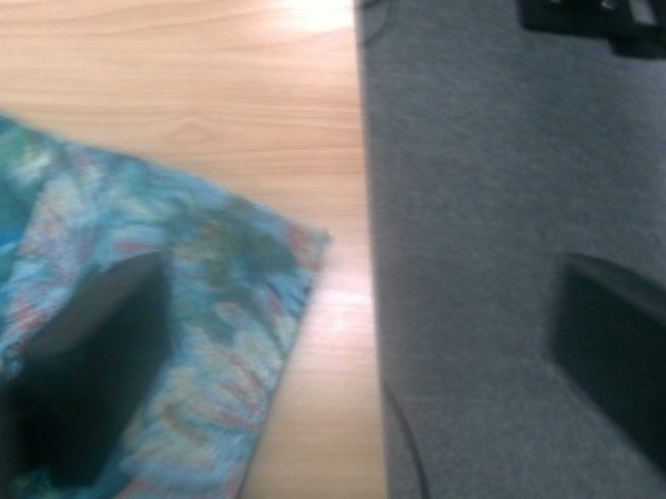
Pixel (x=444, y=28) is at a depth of 107.2 cm.
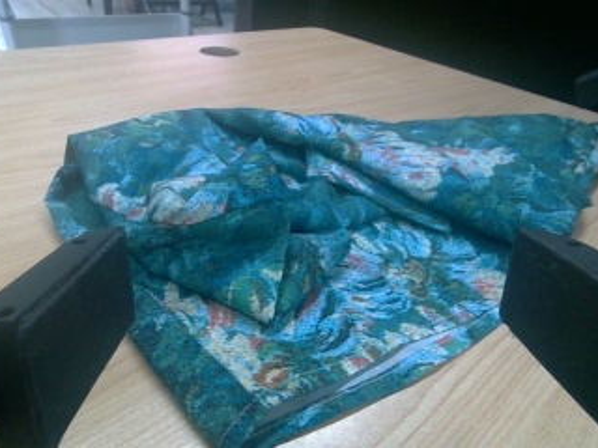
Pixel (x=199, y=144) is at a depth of 23.1 cm.
